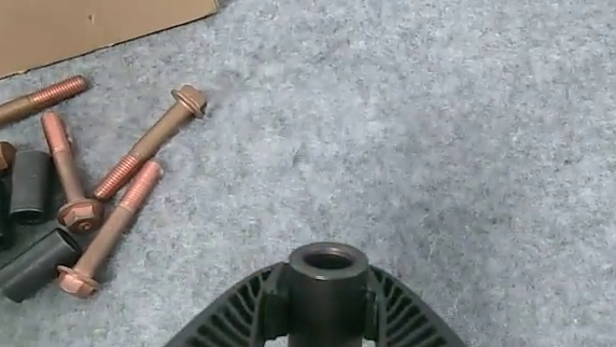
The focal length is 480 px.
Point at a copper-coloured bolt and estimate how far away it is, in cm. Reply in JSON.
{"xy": [190, 106], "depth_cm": 26.2}
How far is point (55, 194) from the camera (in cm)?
25.2
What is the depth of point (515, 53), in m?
0.29
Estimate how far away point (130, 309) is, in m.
0.23
